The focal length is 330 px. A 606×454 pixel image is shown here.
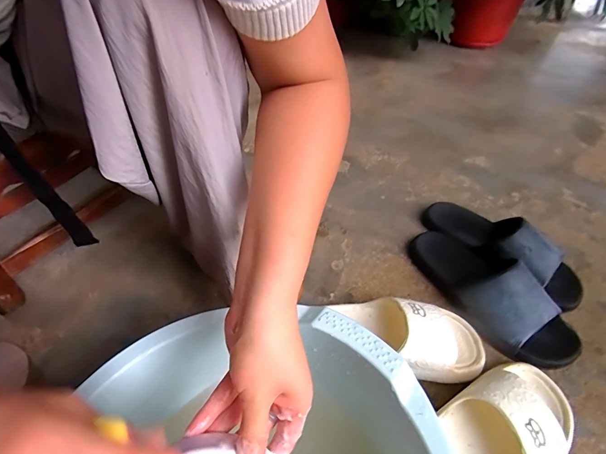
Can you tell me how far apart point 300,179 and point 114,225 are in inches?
21.09

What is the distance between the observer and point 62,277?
58.9 centimetres

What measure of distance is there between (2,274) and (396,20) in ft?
3.858

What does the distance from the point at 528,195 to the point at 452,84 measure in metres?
0.585

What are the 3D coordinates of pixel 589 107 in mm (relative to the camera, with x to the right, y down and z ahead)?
(820, -342, 968)

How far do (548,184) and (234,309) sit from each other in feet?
2.526

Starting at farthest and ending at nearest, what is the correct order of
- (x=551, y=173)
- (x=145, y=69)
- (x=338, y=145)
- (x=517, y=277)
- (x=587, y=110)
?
(x=587, y=110), (x=551, y=173), (x=517, y=277), (x=338, y=145), (x=145, y=69)

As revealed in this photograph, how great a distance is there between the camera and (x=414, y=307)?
45.3cm

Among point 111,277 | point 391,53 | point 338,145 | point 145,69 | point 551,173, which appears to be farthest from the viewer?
point 391,53

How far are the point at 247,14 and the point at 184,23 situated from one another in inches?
1.63

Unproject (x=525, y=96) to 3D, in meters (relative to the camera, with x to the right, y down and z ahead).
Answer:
(0.691, -0.404, 1.046)

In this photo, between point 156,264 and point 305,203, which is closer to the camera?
point 305,203

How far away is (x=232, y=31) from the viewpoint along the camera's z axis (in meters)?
0.242

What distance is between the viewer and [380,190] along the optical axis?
716mm

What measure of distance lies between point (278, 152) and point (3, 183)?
44.5cm

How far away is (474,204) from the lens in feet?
2.263

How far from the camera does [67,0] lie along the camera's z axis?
194mm

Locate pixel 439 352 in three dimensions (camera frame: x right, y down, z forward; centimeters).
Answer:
(17.3, 16.0, 42.7)

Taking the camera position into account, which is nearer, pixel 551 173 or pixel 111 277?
pixel 111 277

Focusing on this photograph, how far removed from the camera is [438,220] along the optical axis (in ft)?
2.081

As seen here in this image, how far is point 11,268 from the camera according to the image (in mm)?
514

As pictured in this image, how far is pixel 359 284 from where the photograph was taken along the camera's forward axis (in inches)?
22.04

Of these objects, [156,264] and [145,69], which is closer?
[145,69]
